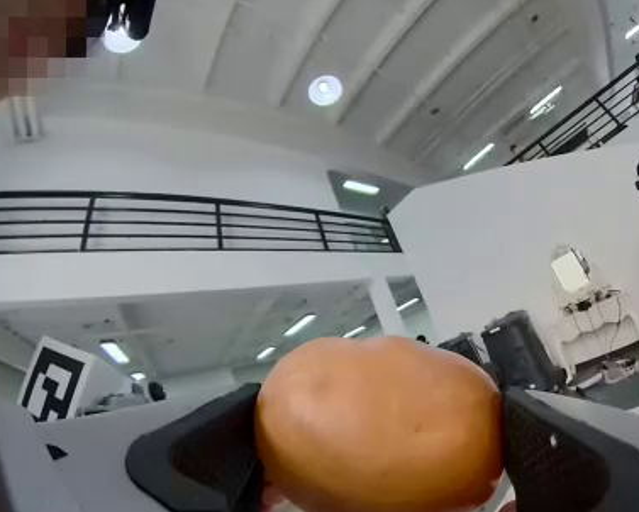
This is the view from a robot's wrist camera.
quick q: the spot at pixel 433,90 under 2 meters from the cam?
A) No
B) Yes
A) No
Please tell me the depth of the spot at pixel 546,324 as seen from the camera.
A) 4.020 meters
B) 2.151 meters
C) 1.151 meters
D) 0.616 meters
B) 2.151 meters
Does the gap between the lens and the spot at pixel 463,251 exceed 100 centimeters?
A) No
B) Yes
B) Yes
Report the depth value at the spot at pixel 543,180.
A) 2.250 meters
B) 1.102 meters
A) 2.250 meters
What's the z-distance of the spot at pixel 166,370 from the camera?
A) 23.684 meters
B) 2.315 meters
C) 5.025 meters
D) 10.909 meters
C) 5.025 meters
